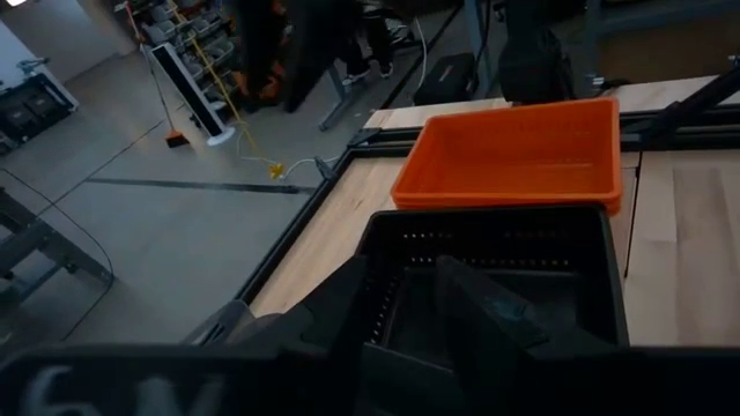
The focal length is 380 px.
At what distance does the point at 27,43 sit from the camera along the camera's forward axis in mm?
4415

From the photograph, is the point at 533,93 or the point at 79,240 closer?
the point at 533,93

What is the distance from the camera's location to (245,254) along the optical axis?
6.849 ft

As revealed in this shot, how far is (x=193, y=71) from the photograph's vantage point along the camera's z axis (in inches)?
132.77

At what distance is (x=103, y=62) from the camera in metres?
5.027

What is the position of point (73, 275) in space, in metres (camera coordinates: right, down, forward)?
(-2.052, 0.440, 2.536)

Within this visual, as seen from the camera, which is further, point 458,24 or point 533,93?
point 458,24

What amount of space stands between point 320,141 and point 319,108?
618mm

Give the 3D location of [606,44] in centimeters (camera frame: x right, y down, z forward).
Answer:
(113.9, -81.5, 180.4)

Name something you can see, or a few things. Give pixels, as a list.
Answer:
- black basket (497, 247)

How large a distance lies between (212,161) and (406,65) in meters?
1.892

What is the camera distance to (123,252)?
101.12 inches

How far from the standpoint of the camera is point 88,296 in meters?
2.307

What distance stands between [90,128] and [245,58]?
5.661m

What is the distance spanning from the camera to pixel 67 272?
2.514 metres

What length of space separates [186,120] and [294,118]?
5.170 feet

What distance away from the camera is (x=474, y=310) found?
0.079 m

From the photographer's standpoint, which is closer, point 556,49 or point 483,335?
point 483,335
